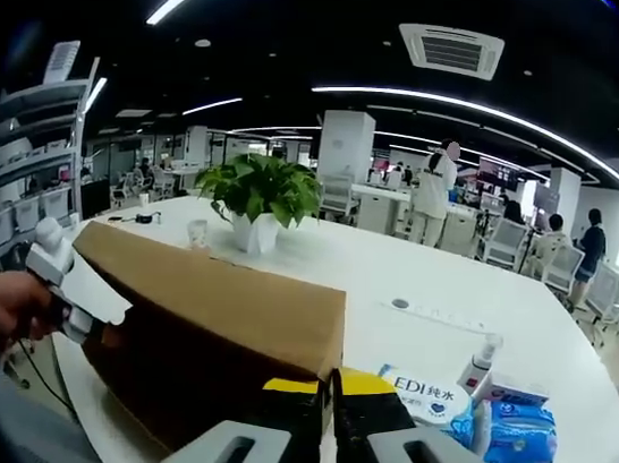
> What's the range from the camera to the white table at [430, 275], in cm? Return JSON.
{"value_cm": 69}
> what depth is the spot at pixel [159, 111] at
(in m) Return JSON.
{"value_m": 4.61}
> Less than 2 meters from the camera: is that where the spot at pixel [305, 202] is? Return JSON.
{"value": true}
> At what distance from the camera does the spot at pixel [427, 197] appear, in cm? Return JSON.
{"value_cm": 250}
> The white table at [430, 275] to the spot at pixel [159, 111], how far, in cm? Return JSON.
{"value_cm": 659}
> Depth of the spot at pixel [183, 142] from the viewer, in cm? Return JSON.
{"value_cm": 590}
